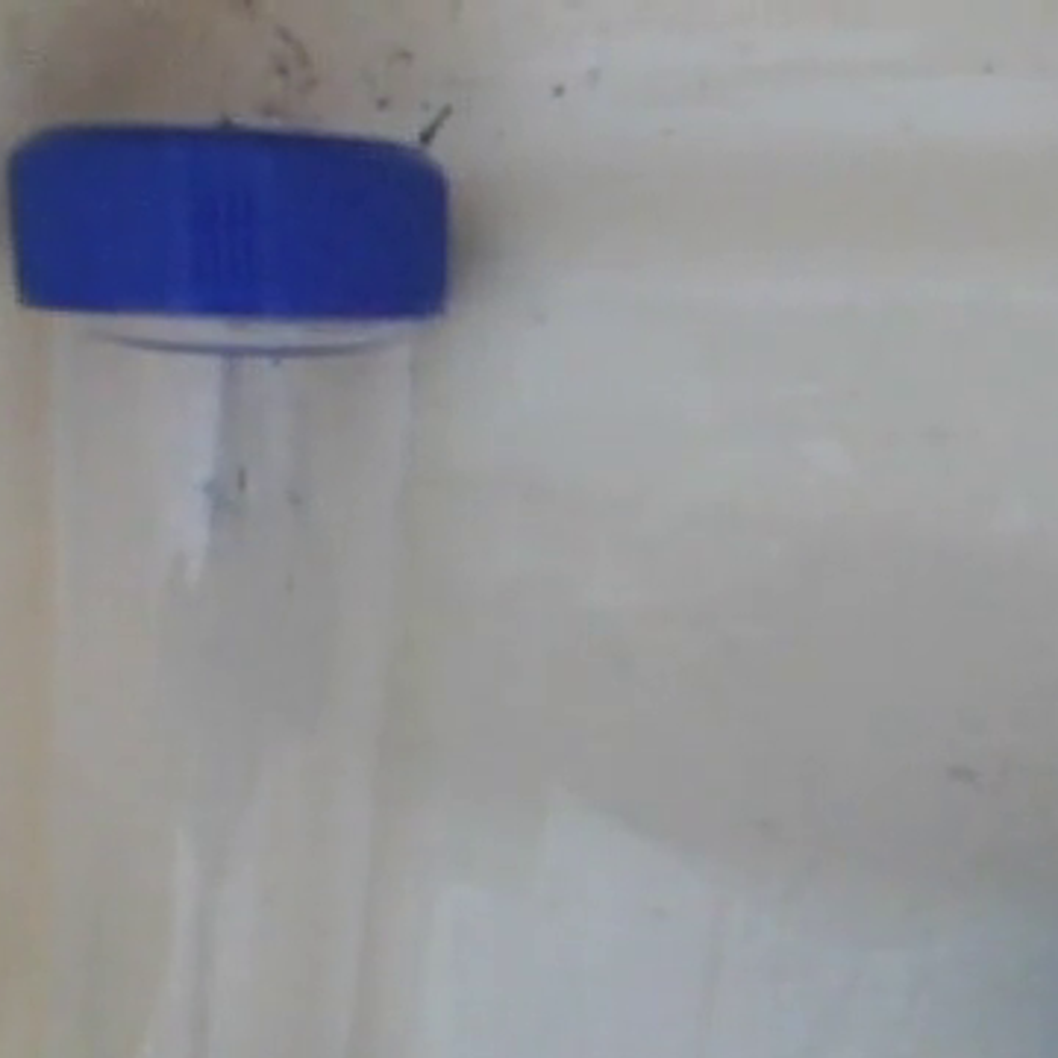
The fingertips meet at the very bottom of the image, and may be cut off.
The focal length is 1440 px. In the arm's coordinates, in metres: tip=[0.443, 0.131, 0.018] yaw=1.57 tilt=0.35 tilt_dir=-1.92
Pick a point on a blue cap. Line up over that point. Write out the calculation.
Blue cap: pixel (192, 221)
Going straight down, the gripper lands at: (592, 934)
Error right in the image ≈ -0.021 m
Error up in the image ≈ 0.064 m
Image right, in the arm's axes = (cos(yaw), sin(yaw)) = (cos(1.57), sin(1.57)) = (0.001, 1.000)
Image up, in the arm's axes = (-sin(yaw), cos(yaw)) = (-1.000, 0.001)
Move = error right * image right + error up * image up = -0.021 * (0.001, 1.000) + 0.064 * (-1.000, 0.001) = (-0.064, -0.021) m
New position = tip + move = (0.443, 0.131) + (-0.064, -0.021) = (0.379, 0.110) m
Distance to move = sqrt((-0.064)^2 + (-0.021)^2) = 0.067 m
Lined up before moving (within 0.02 m)? 0.067 >= 0.02, so no
